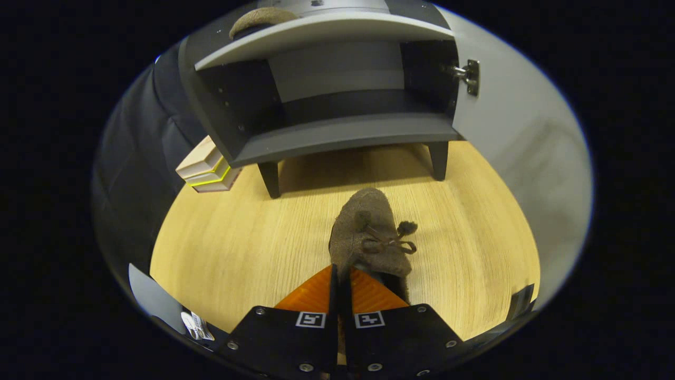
Input: Give me the range from the camera to the shoe cabinet near (x=337, y=137). Measure in centimeters.
Output: The shoe cabinet near (x=337, y=137) sits about 19.6 centimetres away.
Input: Can you tell me whether the spot at pixel (x=219, y=160) or the pale wood-grain tabletop near (x=237, y=253) is closer to the camera?
Output: The pale wood-grain tabletop near (x=237, y=253) is closer to the camera.
Input: How far does the spot at pixel (x=440, y=312) lie from the point of view of this shot (centimeters)?
Output: It's roughly 14.2 centimetres from the lens.
Input: Measure how far the pale wood-grain tabletop near (x=237, y=253) and the spot at pixel (x=242, y=177) are from each other. Measure in centimeters.
Output: Estimated: 21.3 centimetres.
Input: Could you estimate how far the spot at pixel (x=242, y=177) is from the camera (centimeters)?
Output: 36.3 centimetres or so.
Input: What's the depth of the spot at pixel (x=368, y=174) in this frame (centimeters)?
Output: The spot at pixel (x=368, y=174) sits about 30.1 centimetres away.
Input: Could you check which is nearer to the camera, the spot at pixel (x=407, y=206) or the spot at pixel (x=330, y=144)?
Output: The spot at pixel (x=330, y=144).
